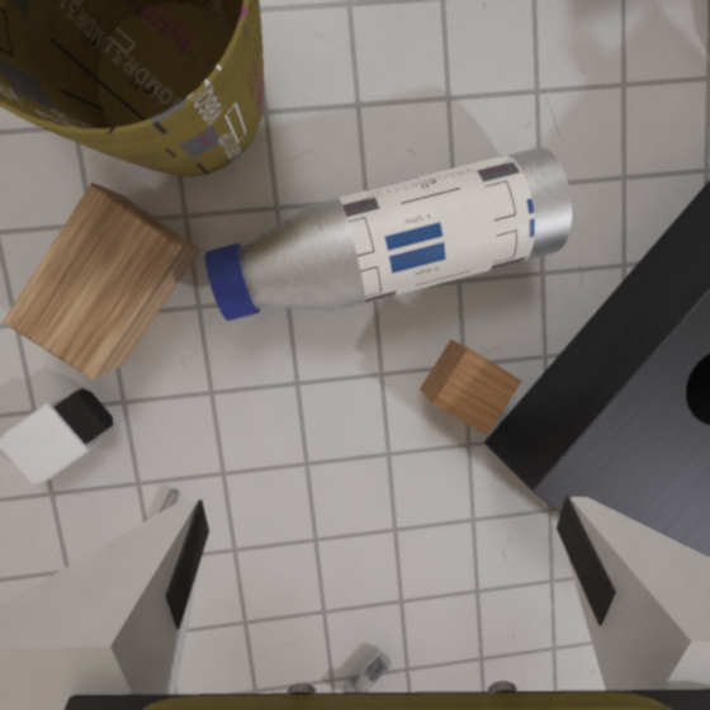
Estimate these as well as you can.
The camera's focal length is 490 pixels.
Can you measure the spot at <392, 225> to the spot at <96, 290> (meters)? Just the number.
0.117
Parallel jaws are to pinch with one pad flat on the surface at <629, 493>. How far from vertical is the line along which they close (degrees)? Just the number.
0
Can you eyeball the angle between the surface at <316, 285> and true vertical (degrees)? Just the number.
57
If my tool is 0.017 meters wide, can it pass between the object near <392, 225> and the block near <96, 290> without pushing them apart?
no
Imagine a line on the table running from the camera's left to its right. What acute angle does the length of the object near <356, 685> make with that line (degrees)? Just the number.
49
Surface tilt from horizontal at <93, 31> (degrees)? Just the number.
84
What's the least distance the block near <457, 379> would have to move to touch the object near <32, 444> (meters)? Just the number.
0.145
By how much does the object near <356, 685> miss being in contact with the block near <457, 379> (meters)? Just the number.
0.133
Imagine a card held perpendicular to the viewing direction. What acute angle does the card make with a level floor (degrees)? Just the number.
10
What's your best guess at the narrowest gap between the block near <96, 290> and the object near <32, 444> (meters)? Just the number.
0.017
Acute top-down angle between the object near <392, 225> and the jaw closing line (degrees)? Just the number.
14
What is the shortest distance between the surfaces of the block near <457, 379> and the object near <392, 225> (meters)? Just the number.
0.029
